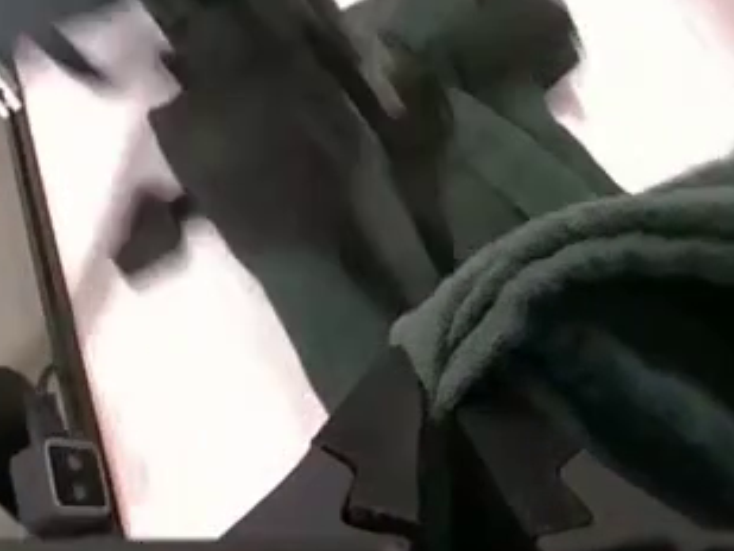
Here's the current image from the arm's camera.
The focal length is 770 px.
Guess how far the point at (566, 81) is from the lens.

It's roughly 45.8cm from the lens.

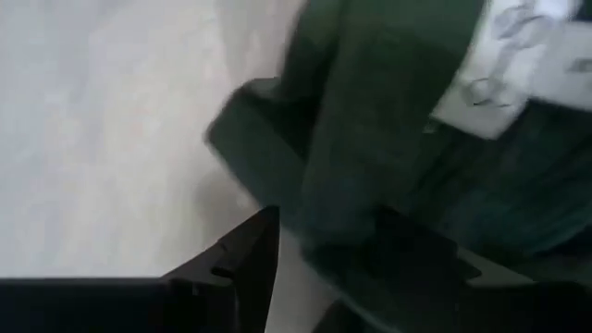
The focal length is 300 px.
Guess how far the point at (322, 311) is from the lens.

It's roughly 17.7cm from the lens.

